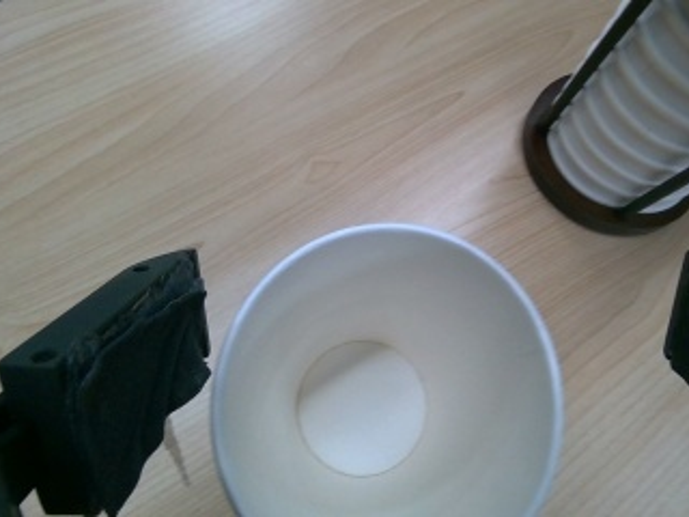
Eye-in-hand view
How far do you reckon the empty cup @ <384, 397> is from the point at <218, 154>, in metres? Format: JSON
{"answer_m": 0.155}
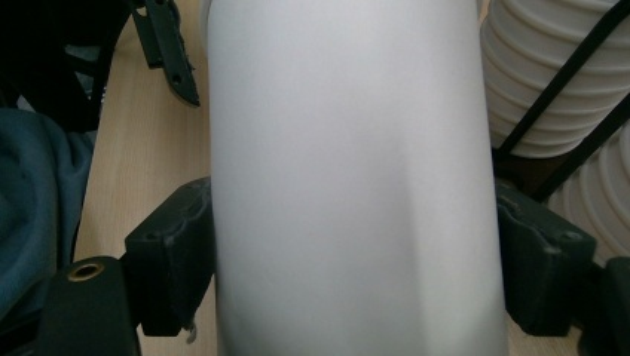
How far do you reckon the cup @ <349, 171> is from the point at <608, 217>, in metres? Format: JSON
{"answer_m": 0.139}
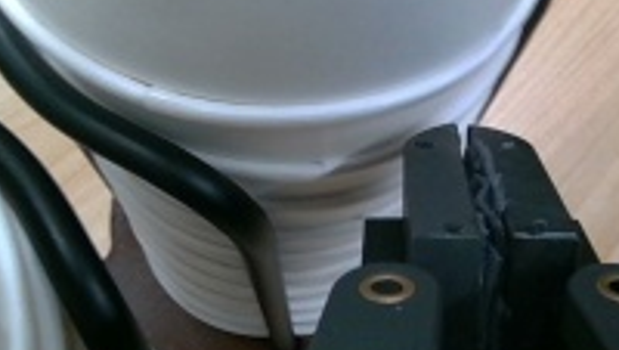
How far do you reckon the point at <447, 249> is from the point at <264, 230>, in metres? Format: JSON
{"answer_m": 0.043}
